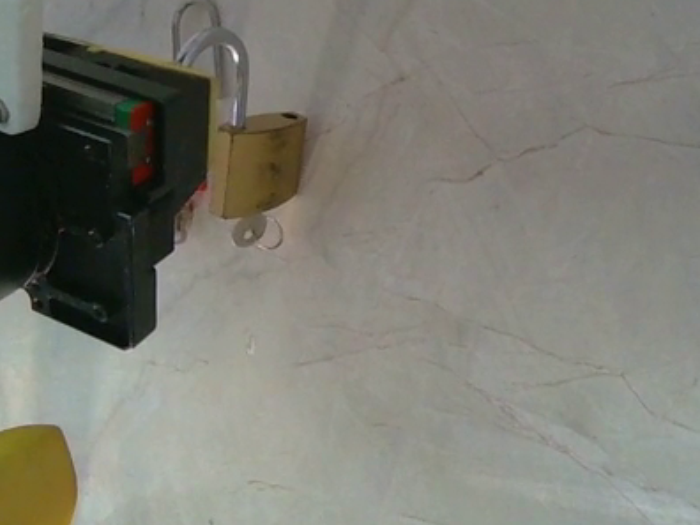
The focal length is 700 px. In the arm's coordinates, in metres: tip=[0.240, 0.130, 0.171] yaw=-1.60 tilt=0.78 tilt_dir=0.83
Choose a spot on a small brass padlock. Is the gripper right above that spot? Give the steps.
Small brass padlock: at (258, 165)
Spot straight below the gripper: (695, 312)
Gap right in the picture ≈ -0.168 m
Gap up in the picture ≈ 0.054 m
Picture right, in the arm's axes = (cos(yaw), sin(yaw)) = (cos(-1.60), sin(-1.60)) = (-0.029, -1.000)
Picture up, in the arm's axes = (-sin(yaw), cos(yaw)) = (1.000, -0.029)
Move = gap right · picture right + gap up · picture up = -0.168 · (-0.029, -1.000) + 0.054 · (1.000, -0.029) = (0.059, 0.166) m
Goal = tip + move = (0.240, 0.130) + (0.059, 0.166) = (0.299, 0.296) m
Length of the move = √(0.059² + 0.166²) = 0.176 m
Lined up (within 0.02 m)? 0.176 ≥ 0.02, so no
